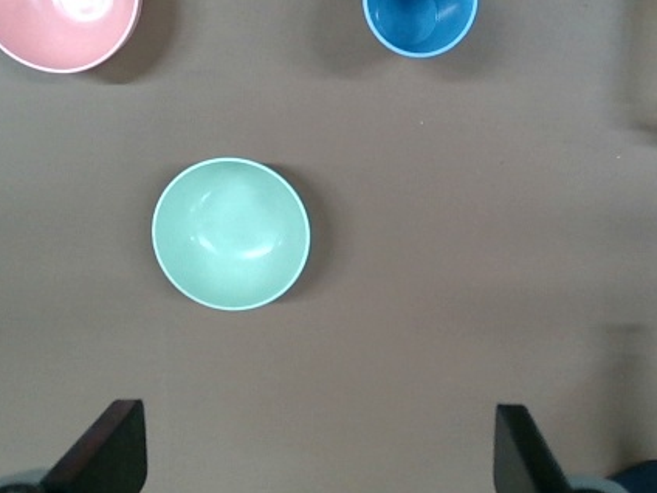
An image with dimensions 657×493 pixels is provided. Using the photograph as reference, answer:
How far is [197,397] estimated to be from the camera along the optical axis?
0.621 m

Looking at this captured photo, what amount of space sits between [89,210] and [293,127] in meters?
0.208

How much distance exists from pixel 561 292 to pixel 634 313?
0.255 ft

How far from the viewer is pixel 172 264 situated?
53.8cm

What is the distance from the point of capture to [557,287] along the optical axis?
1.887ft

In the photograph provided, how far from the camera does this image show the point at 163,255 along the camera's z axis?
529 millimetres

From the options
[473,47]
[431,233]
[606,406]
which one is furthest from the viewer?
[606,406]

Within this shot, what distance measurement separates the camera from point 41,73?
542 millimetres

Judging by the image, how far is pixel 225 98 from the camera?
542 mm

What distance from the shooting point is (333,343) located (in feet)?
1.969

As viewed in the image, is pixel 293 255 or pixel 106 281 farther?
pixel 106 281

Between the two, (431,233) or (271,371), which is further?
(271,371)

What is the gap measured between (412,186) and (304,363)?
0.675ft

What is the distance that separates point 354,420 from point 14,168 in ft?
1.333

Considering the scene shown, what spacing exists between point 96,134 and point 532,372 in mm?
478

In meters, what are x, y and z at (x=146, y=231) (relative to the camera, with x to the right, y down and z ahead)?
(-0.171, -0.015, 0.579)

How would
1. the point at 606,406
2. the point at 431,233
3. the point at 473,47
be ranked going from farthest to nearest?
the point at 606,406 > the point at 431,233 > the point at 473,47

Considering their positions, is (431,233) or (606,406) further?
(606,406)

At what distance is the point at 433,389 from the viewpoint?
1.997 feet

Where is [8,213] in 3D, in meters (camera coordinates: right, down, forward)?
(-0.299, -0.032, 0.577)

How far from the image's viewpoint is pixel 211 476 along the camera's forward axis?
2.114 ft

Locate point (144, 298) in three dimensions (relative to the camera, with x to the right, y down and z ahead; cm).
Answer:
(-17.6, 4.9, 59.6)

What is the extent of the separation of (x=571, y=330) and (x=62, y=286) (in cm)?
49.7
